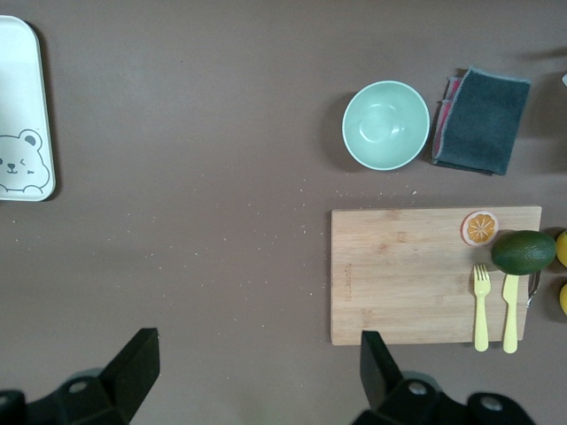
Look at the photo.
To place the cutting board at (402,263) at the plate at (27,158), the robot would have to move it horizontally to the left in the image.
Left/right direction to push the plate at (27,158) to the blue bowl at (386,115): right.
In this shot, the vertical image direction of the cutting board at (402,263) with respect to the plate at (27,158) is down.
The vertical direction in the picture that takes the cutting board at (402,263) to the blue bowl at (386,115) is up.
